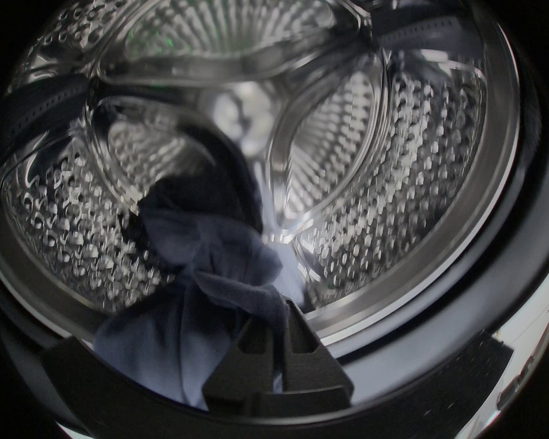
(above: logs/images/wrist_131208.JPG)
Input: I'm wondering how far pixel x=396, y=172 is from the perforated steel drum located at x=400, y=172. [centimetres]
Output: 0.8 cm
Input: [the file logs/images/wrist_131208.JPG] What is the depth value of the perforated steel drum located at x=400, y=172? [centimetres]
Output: 19.5 cm
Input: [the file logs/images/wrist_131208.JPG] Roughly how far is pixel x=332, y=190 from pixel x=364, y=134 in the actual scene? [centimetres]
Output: 13.7 cm
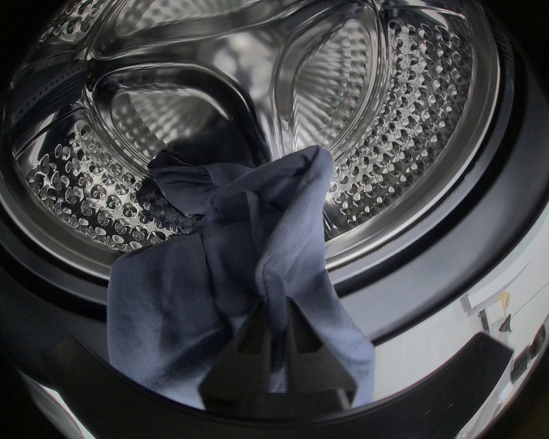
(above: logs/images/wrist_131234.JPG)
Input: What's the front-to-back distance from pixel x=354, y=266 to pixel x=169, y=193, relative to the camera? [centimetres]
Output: 8.4 cm
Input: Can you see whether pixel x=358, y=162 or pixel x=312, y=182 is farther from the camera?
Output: Pixel x=358, y=162
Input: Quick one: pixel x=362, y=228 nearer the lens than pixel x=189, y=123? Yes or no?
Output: Yes
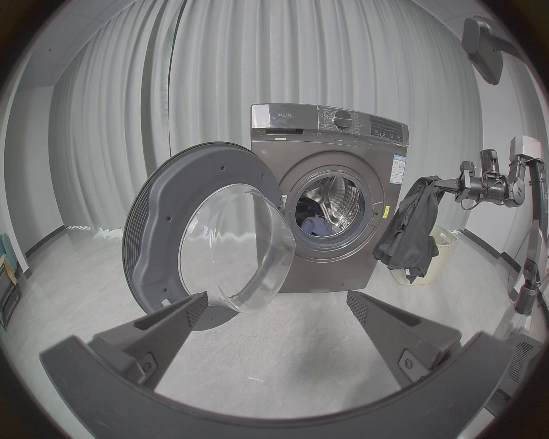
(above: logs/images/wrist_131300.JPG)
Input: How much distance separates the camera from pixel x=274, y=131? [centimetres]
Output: 43.6 cm
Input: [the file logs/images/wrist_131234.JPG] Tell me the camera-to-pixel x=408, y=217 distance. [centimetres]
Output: 10.4 cm
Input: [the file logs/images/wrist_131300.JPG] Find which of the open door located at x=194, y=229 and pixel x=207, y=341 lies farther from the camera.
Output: Pixel x=207, y=341
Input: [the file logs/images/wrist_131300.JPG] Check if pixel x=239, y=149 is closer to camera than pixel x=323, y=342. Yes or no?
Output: Yes
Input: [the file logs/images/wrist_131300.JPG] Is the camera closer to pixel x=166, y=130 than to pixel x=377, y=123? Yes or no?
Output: No
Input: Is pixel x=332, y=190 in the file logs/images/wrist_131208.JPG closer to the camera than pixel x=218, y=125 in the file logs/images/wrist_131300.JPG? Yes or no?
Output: Yes
